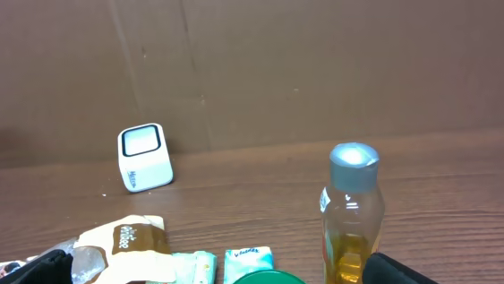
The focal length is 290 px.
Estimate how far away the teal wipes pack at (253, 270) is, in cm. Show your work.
True span ≈ 5.0 cm
Opposite edges: (224, 273), (273, 268)
Span in the image = sqrt((273 - 224)^2 + (273 - 268)^2) = 49 px
Depth = focal length * true span / span in the image = 290 * 5.0 / 49 = 29.6 cm
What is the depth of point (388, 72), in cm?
51.8
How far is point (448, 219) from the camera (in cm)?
34.4
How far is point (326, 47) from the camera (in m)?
0.518
